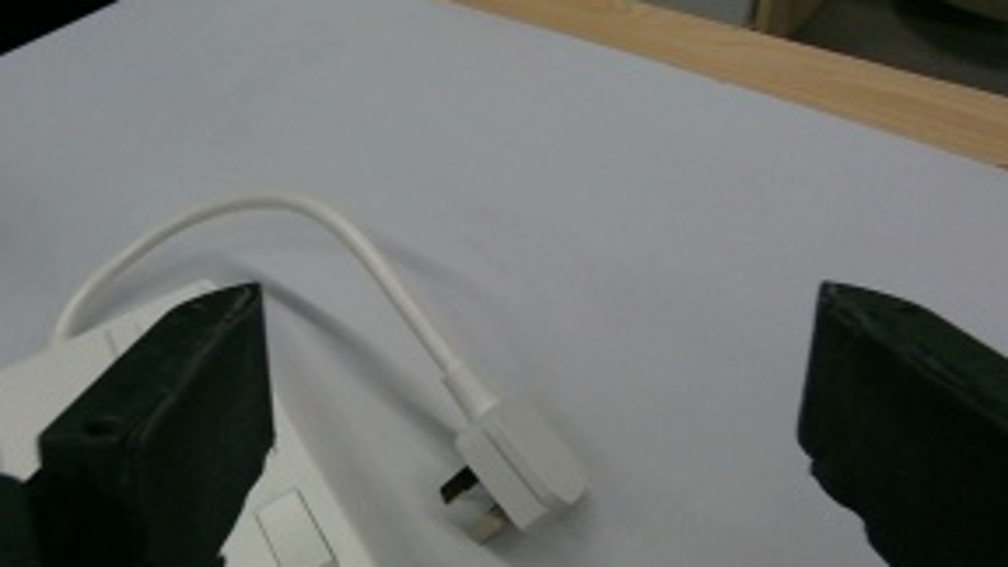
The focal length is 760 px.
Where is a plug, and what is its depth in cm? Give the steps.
Location: (526, 467)
Endpoints: (469, 427), (543, 520)
Span in pixels = √((543 - 469)² + (520 - 427)²) = 119 px
Physical span ≈ 3.3 cm
Distance = focal length × physical span / span in pixels = 760 × 3.3 / 119 = 21.1 cm
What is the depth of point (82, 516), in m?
0.066
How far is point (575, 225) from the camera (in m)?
0.332
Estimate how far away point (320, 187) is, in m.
0.367
